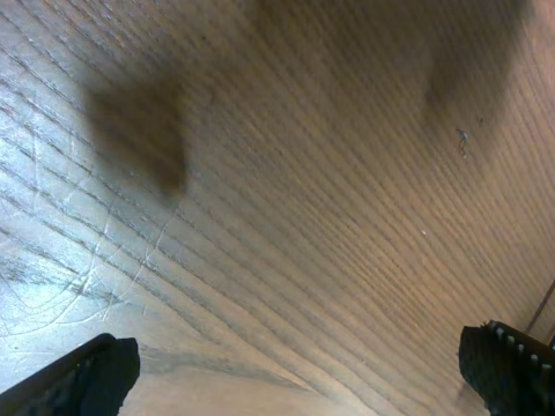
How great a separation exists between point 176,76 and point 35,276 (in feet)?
0.265

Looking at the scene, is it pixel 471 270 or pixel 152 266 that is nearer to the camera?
pixel 152 266

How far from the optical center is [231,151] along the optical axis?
12.9cm

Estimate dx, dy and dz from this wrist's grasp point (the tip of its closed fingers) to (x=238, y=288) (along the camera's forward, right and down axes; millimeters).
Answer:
(58, -18, -2)

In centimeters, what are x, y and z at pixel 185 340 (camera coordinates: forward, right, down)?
(15.6, -3.8, 5.5)

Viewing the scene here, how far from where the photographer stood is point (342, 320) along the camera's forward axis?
0.589ft

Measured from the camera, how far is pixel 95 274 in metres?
0.132

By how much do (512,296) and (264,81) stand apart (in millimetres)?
195

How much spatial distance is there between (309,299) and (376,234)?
0.042 m

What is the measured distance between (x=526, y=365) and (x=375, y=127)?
96 millimetres

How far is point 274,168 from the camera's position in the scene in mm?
136

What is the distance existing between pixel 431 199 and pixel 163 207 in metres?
0.113

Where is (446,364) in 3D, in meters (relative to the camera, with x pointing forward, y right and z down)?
(0.224, 0.103, 0.096)

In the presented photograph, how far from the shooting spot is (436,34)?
0.438ft

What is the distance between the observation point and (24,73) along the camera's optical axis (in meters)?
0.103

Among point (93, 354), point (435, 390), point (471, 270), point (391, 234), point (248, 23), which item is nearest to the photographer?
point (93, 354)

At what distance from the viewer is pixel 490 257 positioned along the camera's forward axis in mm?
194

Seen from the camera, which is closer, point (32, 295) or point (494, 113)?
point (32, 295)

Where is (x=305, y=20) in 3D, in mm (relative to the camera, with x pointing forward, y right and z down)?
(119, 9, -59)

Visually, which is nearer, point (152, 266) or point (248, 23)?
point (248, 23)

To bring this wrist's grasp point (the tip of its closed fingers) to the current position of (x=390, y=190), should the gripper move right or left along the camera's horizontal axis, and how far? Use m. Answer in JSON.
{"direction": "right", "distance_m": 0.045}

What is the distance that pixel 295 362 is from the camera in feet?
0.595

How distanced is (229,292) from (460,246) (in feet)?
0.382

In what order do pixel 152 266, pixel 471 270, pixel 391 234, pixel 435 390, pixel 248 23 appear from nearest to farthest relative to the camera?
pixel 248 23
pixel 152 266
pixel 391 234
pixel 471 270
pixel 435 390

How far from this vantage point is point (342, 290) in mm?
171

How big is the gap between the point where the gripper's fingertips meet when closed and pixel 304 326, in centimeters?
8.2

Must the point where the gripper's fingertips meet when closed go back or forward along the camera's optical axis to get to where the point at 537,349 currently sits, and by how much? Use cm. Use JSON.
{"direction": "back", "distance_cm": 2.6}
